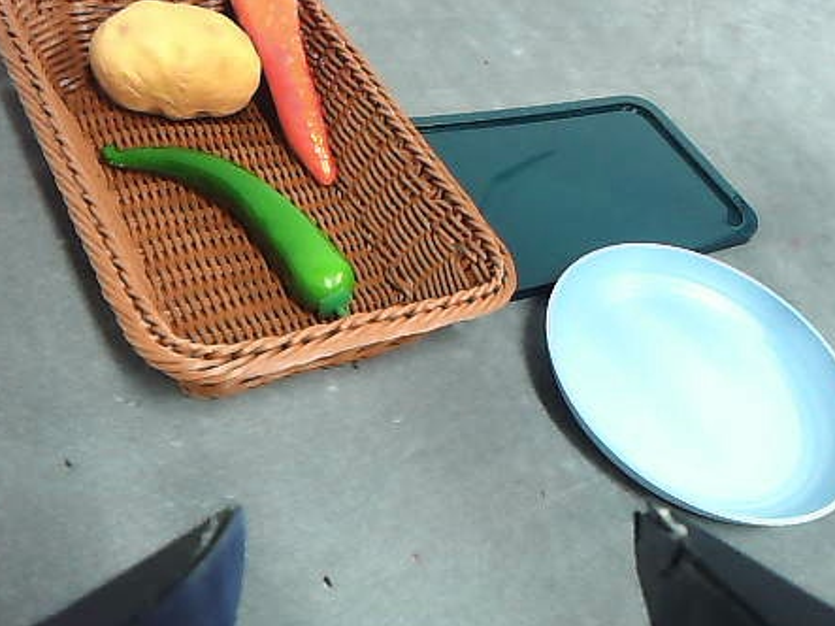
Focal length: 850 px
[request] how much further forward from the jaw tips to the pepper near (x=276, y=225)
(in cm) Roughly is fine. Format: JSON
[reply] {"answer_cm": 33}
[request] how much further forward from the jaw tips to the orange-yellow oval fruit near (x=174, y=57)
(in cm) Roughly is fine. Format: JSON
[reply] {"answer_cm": 39}
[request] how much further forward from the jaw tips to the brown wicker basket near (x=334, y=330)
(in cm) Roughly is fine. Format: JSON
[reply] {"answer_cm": 25}
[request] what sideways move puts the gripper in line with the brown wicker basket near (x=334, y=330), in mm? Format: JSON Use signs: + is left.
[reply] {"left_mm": 49}
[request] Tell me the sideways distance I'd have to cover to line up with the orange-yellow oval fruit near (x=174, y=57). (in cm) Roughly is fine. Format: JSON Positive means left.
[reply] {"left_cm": 15}
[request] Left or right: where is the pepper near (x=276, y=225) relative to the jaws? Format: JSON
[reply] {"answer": "left"}
